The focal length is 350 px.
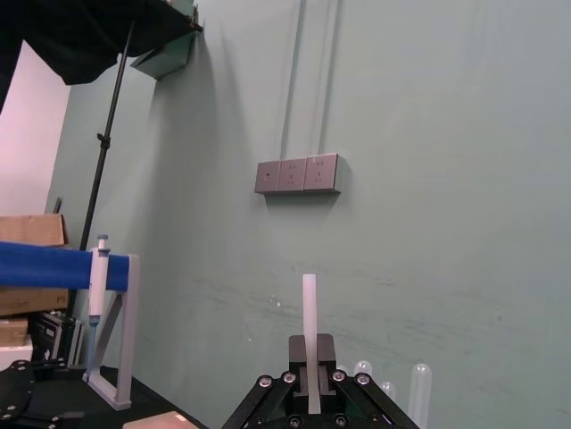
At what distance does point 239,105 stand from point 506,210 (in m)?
0.848

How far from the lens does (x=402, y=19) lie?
818mm

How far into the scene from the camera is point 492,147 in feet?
2.122

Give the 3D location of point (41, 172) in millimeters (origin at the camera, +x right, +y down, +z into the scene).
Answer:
(-1621, -315, 2279)

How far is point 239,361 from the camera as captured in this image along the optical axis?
3.117ft

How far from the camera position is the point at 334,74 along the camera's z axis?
0.922 m

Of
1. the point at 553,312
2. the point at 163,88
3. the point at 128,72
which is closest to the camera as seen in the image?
the point at 553,312

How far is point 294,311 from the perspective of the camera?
0.864 meters

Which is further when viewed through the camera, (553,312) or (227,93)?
(227,93)

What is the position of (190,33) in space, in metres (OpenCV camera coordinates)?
(-0.408, -0.773, 1.445)

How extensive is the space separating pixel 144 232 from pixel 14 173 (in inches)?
55.31

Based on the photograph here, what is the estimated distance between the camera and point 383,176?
30.68 inches

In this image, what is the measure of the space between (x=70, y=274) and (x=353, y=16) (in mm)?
890

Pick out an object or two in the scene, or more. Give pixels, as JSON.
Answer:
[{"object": "rod", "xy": [309, 312]}]

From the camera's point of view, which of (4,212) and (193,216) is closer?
(193,216)

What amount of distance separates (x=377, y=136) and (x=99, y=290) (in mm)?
651

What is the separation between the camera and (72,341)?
1449 millimetres

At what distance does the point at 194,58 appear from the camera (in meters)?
1.400
